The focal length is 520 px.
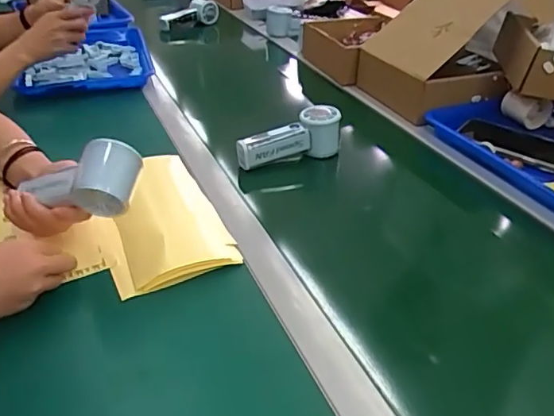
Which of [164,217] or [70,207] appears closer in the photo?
[70,207]

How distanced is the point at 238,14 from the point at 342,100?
56.0cm

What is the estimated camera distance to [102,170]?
494 mm

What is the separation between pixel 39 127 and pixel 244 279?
55.5 centimetres

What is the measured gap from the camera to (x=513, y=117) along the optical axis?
827 mm

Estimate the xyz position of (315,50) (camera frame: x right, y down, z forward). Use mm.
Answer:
(77, -314, 1038)

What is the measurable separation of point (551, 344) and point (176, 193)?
80.3 centimetres

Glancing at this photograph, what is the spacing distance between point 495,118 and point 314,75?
1.273ft

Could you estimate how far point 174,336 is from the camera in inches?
18.62

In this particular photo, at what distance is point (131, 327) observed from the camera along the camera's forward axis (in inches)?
19.09

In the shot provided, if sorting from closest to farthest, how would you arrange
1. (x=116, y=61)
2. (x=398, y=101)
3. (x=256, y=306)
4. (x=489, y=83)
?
(x=256, y=306), (x=489, y=83), (x=398, y=101), (x=116, y=61)

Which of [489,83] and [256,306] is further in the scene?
[489,83]

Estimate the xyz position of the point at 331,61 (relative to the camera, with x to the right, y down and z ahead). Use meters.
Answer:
(0.104, -0.284, 1.010)

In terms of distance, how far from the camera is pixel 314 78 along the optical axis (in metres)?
1.075

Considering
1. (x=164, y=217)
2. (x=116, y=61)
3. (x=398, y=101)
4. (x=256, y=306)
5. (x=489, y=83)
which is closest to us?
(x=256, y=306)

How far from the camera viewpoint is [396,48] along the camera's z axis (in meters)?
1.018

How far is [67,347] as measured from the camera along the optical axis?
0.463 metres

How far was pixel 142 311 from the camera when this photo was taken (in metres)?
0.501

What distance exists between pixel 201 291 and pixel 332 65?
632 millimetres

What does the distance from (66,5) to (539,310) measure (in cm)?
101.7

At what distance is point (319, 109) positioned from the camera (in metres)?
0.746

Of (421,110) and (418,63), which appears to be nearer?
(421,110)

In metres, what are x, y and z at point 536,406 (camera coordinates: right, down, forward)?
(0.515, 0.394, 1.059)
